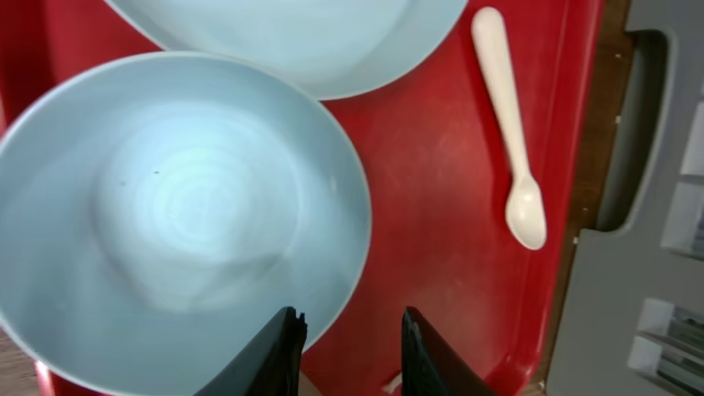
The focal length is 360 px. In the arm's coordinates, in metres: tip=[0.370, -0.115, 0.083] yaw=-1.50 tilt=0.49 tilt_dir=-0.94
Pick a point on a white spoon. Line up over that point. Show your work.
White spoon: at (524, 205)
Spot straight below the gripper: (276, 235)
Gap right in the image ≈ 0.166 m
Gap up in the image ≈ 0.001 m
Image right, in the arm's axes = (cos(yaw), sin(yaw)) = (cos(-1.50), sin(-1.50)) = (0.071, -0.997)
Image up, in the arm's axes = (-sin(yaw), cos(yaw)) = (0.997, 0.071)
Move = gap right × image right + gap up × image up = 0.166 × (0.071, -0.997) + 0.001 × (0.997, 0.071) = (0.013, -0.165) m
Goal = tip + move = (0.370, -0.115) + (0.013, -0.165) = (0.383, -0.280) m
Distance to move = √(0.013² + (-0.165)²) = 0.166 m
Lined up already (within 0.02 m)? 0.166 ≥ 0.02, so no
